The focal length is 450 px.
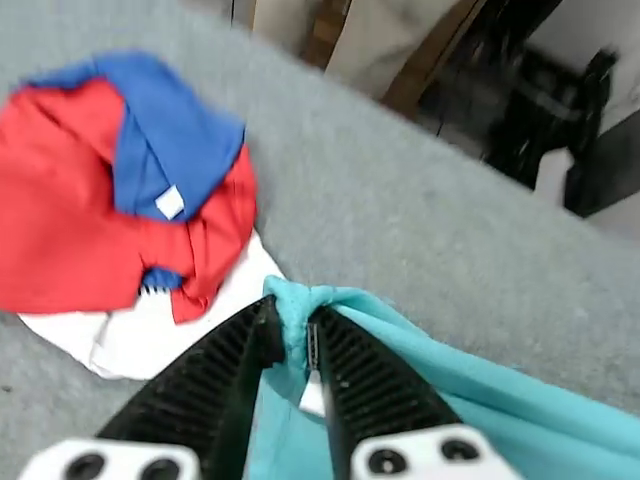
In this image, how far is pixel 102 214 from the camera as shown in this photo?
14.23 inches

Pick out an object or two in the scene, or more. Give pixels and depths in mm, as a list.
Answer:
- red shirt (70,230): 350 mm
- white shirt (151,335): 359 mm
- blue shirt (165,140): 367 mm

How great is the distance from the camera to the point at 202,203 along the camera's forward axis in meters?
0.370

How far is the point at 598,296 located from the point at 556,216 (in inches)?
3.63

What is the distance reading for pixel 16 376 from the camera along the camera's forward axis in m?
0.333

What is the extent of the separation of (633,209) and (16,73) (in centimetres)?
111.3

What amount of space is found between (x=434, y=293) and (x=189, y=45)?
36.5 cm

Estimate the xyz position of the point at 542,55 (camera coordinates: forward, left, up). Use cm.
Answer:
(127.0, -65.0, 49.8)

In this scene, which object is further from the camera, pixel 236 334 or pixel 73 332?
pixel 73 332

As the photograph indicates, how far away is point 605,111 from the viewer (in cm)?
112.6

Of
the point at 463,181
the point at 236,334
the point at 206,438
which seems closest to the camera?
the point at 206,438

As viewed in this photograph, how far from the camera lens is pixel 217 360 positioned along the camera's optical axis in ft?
0.339

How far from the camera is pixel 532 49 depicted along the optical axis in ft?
4.170

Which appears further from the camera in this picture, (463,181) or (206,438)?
(463,181)

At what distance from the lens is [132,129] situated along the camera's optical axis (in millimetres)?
365

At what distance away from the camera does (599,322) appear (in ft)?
1.479

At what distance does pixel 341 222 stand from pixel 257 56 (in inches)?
8.55

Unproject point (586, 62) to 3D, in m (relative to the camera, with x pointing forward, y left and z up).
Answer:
(1.225, -0.747, 0.463)
